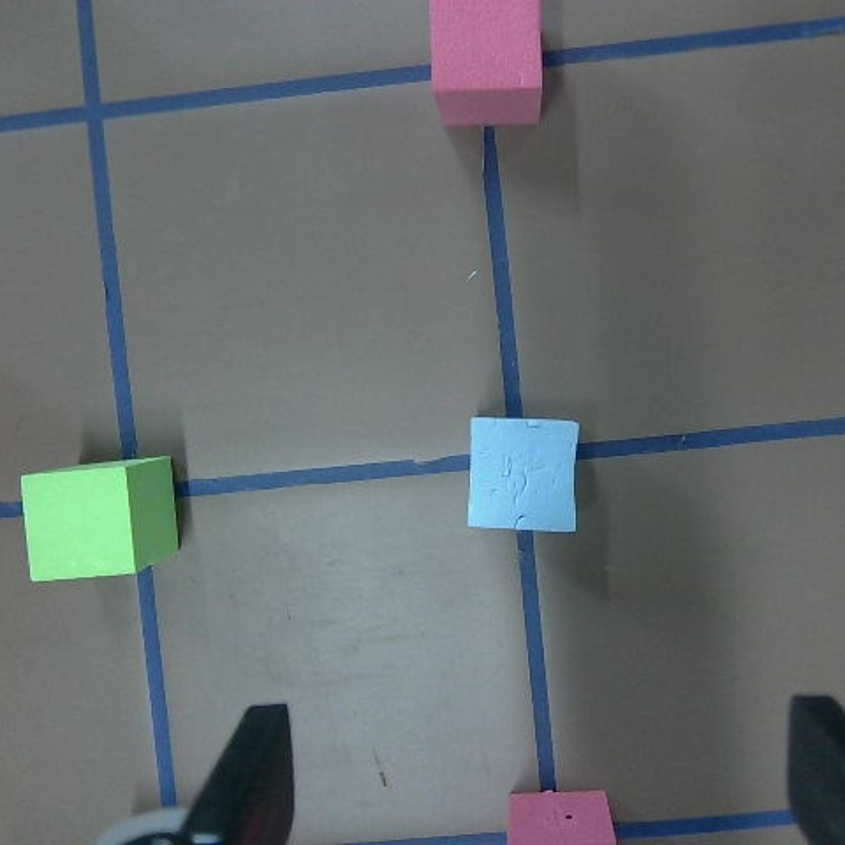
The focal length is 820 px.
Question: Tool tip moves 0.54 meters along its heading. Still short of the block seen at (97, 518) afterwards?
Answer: no

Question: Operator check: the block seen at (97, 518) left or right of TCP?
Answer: left

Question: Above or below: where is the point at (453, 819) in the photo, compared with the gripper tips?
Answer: below

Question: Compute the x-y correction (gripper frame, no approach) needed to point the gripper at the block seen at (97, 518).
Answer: left by 0.220 meters and down by 0.026 meters

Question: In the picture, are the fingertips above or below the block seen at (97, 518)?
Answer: below

